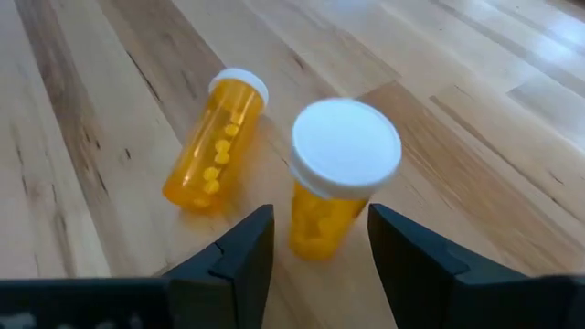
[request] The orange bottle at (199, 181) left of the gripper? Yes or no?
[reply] yes
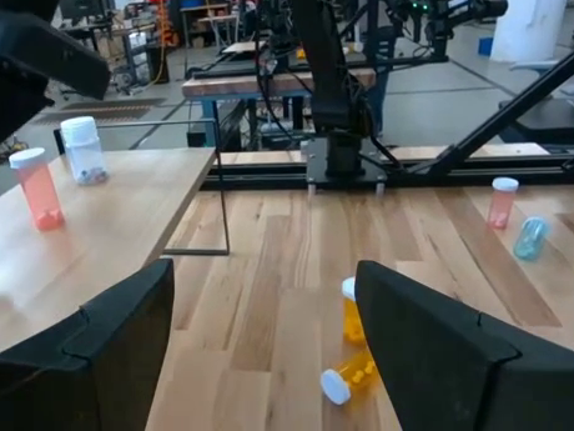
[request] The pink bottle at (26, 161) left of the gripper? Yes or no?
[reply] yes
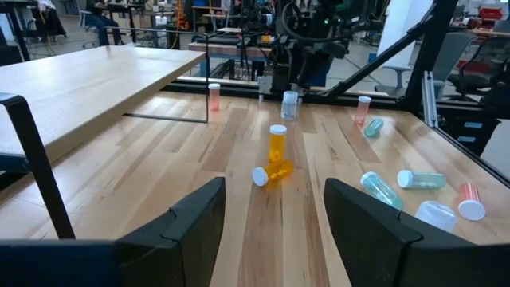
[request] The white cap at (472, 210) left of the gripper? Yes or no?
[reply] no
